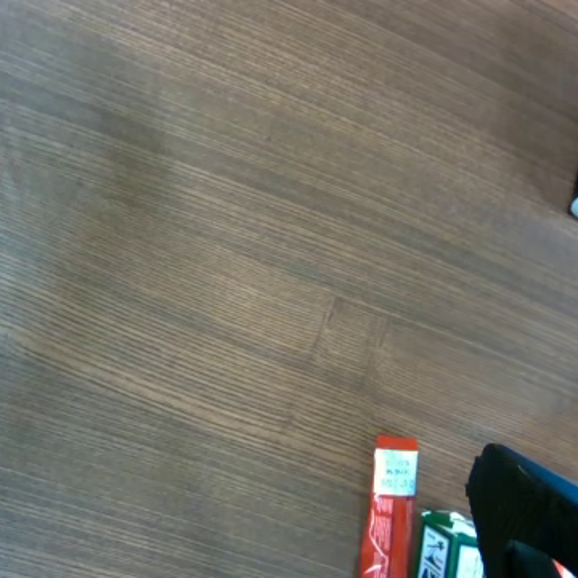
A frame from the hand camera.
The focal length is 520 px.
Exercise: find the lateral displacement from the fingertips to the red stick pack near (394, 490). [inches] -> 4.1in right, approximately.
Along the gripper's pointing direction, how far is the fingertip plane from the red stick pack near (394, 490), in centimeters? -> Looks like 15.0cm.
